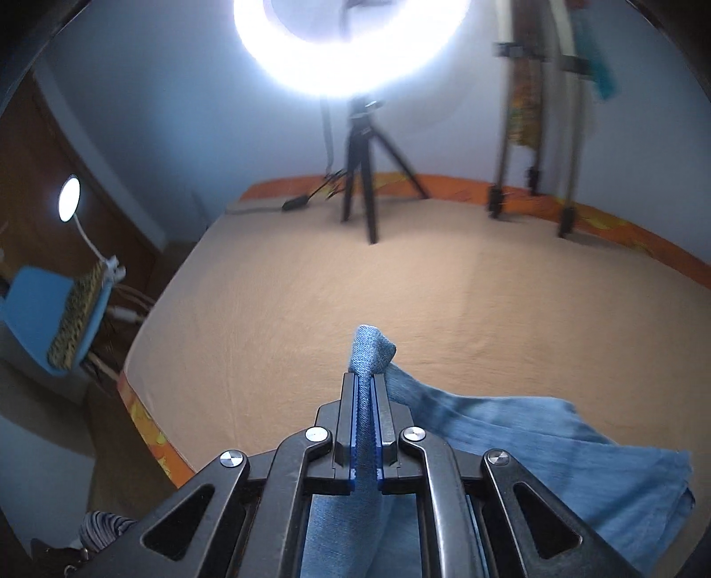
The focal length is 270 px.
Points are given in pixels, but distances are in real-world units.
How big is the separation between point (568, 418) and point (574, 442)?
0.03 m

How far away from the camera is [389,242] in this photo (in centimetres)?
38.0

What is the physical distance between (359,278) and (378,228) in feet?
0.31

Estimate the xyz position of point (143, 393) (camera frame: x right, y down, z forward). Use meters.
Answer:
(-0.377, 0.156, 0.348)

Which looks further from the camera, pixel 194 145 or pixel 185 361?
pixel 194 145

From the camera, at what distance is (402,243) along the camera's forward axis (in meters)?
0.37

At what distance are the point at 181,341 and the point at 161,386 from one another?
0.09m

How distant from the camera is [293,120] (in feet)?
1.41

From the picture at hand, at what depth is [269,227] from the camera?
482mm

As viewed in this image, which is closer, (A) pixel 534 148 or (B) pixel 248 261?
(A) pixel 534 148

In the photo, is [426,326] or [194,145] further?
[194,145]

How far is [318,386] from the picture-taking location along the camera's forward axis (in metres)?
0.28

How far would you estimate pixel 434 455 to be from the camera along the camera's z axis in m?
0.07

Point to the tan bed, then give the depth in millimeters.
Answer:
(311,289), 365 millimeters

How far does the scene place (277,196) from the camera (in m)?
0.55

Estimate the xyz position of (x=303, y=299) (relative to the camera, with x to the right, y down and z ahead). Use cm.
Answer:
(-7.3, -0.7, 35.8)

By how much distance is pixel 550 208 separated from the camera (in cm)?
34.1
